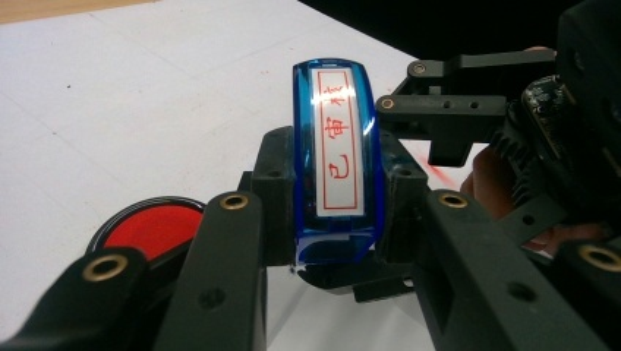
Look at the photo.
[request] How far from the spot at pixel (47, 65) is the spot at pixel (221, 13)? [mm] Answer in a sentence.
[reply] The straight-line distance between the spot at pixel (221, 13) and the spot at pixel (47, 65) is 210mm.
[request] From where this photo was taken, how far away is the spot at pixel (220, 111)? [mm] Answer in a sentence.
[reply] The estimated depth of the spot at pixel (220, 111) from the camera is 265mm.
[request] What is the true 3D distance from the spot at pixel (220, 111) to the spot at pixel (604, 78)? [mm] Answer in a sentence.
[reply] The vector from the spot at pixel (220, 111) to the spot at pixel (604, 78) has a length of 237mm.
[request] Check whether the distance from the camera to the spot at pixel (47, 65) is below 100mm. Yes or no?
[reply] No.
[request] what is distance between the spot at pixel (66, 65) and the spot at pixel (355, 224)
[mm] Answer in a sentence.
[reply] The 3D distance between the spot at pixel (66, 65) and the spot at pixel (355, 224) comes to 296mm.
